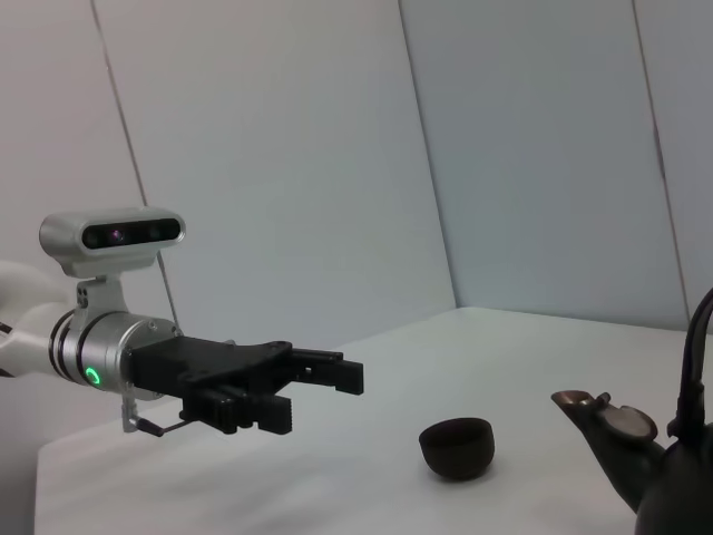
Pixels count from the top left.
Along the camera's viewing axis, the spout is 11.3in out.
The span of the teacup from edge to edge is 1.9in.
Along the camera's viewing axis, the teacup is 17.7in out.
